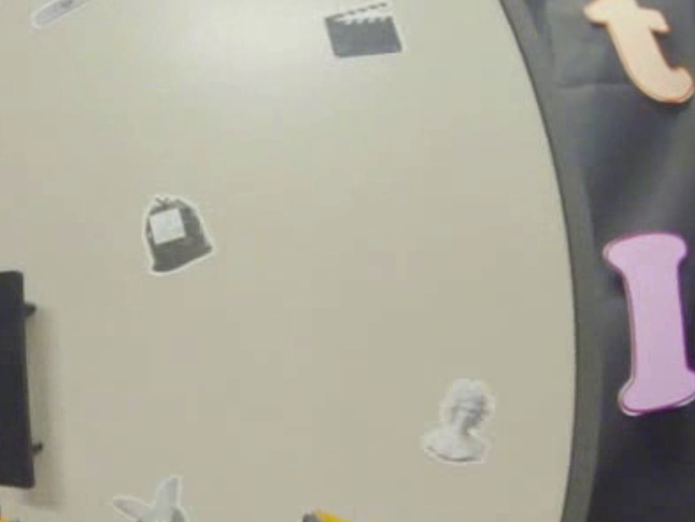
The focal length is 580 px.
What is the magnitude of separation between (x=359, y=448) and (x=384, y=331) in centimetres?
7.2

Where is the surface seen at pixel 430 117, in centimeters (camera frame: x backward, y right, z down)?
(-32.3, 5.3, -9.3)

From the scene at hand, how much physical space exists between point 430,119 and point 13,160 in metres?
0.27

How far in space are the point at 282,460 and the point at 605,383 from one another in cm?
72.5

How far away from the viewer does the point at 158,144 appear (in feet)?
1.05

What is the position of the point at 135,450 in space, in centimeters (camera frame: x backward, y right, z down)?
(-29.4, -11.7, 12.5)

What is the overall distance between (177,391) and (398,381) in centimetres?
12.3

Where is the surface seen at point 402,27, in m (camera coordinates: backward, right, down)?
(-0.334, 0.045, -0.164)

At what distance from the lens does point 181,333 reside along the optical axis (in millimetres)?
303

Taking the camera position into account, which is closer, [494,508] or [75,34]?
[494,508]

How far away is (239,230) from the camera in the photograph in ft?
1.02

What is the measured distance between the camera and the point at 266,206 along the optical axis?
31.4 cm

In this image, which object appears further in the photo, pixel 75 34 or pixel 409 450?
pixel 75 34

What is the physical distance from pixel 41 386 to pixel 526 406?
0.937 ft

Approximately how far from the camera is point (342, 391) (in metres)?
0.30

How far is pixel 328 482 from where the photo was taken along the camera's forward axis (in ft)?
0.96

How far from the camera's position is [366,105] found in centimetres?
32.4

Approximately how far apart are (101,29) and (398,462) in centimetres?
36.4

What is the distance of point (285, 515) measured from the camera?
0.29 meters

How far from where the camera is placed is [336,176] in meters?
0.32
